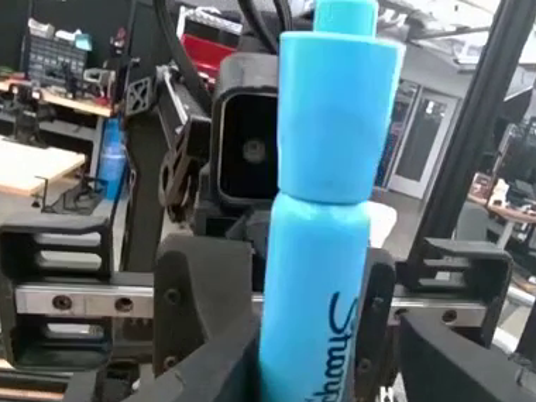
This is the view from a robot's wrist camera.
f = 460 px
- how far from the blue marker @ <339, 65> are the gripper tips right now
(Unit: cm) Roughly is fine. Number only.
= 7
